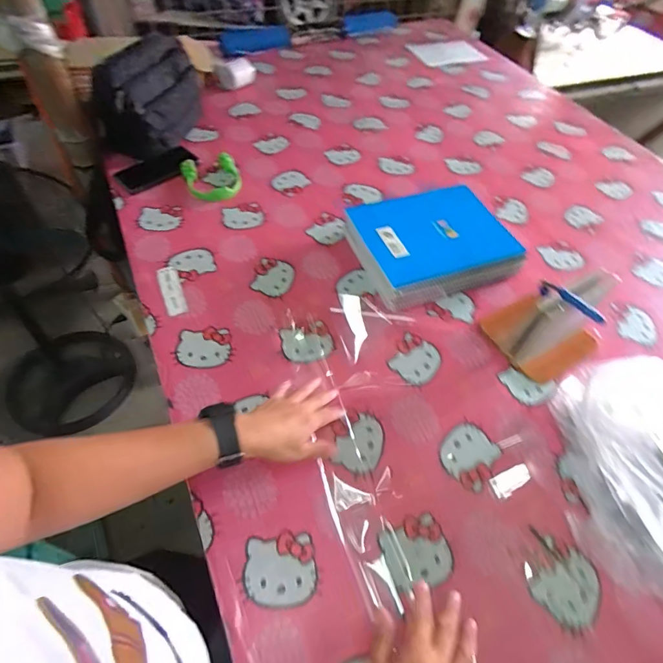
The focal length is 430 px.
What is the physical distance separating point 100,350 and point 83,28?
0.991 m

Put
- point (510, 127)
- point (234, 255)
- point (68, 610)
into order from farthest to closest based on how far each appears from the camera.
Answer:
1. point (510, 127)
2. point (234, 255)
3. point (68, 610)

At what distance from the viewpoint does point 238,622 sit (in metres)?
0.437

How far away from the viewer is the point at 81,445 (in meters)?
0.374

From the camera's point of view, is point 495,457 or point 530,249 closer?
point 495,457

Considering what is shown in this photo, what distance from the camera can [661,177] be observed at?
1.026 meters

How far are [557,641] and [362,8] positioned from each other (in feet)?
5.731

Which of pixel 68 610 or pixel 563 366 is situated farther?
pixel 563 366

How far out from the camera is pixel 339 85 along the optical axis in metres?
1.150

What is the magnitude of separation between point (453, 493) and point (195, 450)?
1.038 ft

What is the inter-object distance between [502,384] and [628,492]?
0.199 metres

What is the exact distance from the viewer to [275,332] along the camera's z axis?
2.164ft

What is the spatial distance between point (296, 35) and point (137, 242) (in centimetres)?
92.4

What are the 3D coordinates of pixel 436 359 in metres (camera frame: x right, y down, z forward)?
(0.159, 0.043, 0.645)

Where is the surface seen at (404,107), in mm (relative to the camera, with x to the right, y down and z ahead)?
(188, -580, 1104)

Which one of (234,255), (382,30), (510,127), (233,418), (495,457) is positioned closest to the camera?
(233,418)

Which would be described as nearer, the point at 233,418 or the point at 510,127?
the point at 233,418

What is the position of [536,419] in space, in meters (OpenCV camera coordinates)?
(0.285, 0.122, 0.592)

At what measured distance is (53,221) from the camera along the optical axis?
1.006 meters

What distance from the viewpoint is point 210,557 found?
0.474 metres

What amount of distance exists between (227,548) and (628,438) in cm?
46.6

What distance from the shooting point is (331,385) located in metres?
0.592

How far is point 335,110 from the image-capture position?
108.8 cm
